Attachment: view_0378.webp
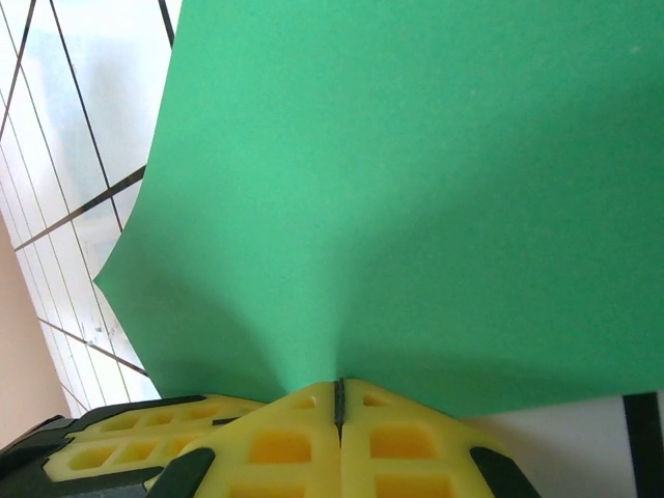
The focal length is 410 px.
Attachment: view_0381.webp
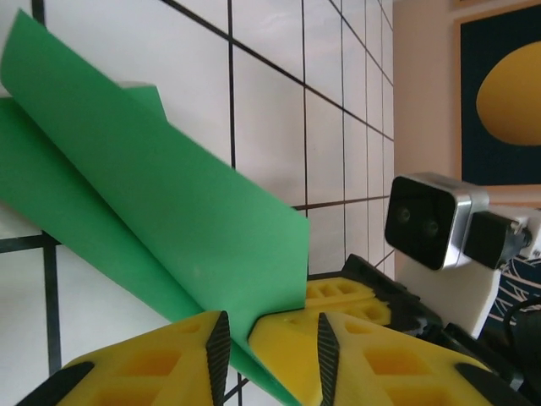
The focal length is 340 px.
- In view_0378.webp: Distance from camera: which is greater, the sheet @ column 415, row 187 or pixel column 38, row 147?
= pixel column 38, row 147
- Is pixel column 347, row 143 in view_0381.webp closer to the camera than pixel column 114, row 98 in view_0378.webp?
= No.
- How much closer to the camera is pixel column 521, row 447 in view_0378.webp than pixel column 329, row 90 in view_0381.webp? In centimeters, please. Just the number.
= 25.3
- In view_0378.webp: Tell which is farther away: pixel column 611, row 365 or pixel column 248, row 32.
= pixel column 248, row 32
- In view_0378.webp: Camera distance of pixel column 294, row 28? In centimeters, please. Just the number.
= 7.8
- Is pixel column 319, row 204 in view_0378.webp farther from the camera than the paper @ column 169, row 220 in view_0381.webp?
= No.
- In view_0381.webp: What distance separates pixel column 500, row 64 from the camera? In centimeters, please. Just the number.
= 59.4
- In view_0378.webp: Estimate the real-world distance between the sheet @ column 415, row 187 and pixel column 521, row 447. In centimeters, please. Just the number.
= 4.8
